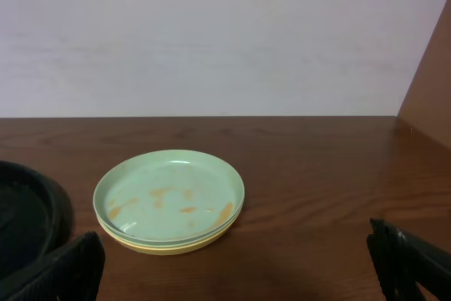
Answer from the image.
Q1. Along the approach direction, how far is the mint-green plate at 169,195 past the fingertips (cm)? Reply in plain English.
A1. To be level with the mint-green plate at 169,195, the gripper must still advance 22.6 centimetres.

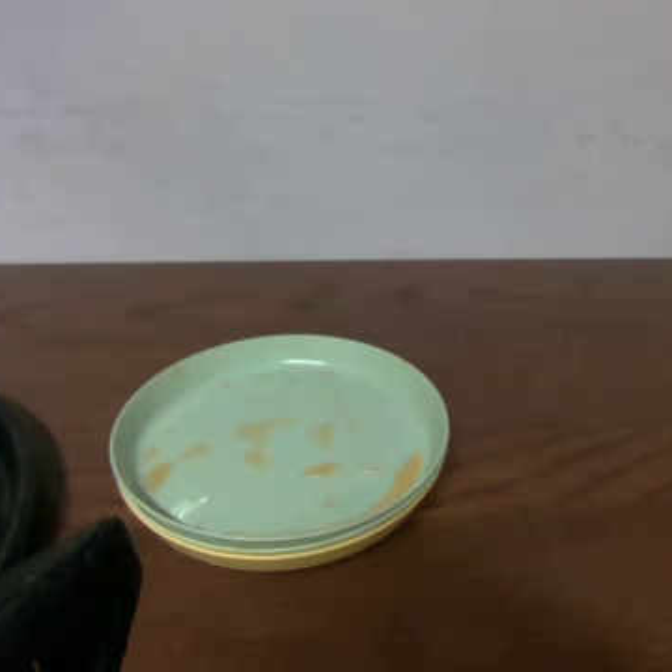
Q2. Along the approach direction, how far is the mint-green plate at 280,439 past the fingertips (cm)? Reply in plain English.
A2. To be level with the mint-green plate at 280,439, the gripper must still advance 22.4 centimetres.

